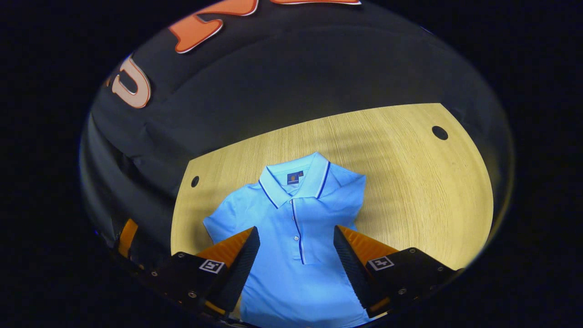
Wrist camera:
1. So how far away from us is point (205, 206) in this picture? Round it.
About 0.40 metres
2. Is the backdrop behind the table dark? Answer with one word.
Yes
3. Tell me the distance between the camera and the light blue polo shirt at (291, 264). Round it.
About 0.22 metres
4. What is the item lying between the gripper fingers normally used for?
It is worn as clothing on the upper body.
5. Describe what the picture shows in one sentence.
A light blue polo shirt lies on a light wooden table in front of a dark backdrop with orange and pinkish letters, with two black and orange gripper fingers in the foreground.
